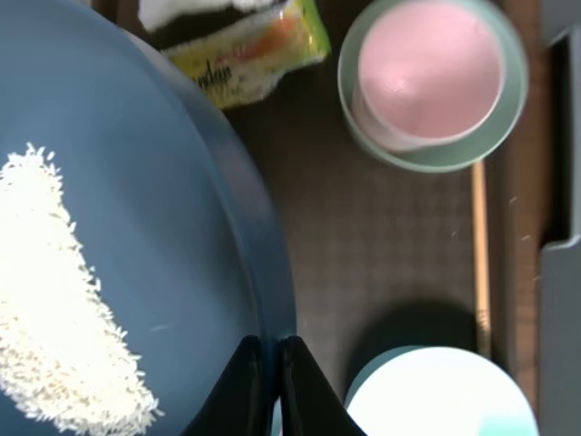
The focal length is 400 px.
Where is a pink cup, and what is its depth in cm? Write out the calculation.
Location: (428, 90)
Edges: (358, 75), (503, 75)
Apparent size = 503 - 358 = 145 px
Actual size: about 7.4 cm
Depth = focal length * actual size / apparent size = 400 * 7.4 / 145 = 20.4 cm
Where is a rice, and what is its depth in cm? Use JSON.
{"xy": [46, 333], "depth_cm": 17.1}
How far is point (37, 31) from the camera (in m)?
0.126
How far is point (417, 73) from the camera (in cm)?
21.1
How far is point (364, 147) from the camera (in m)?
0.286
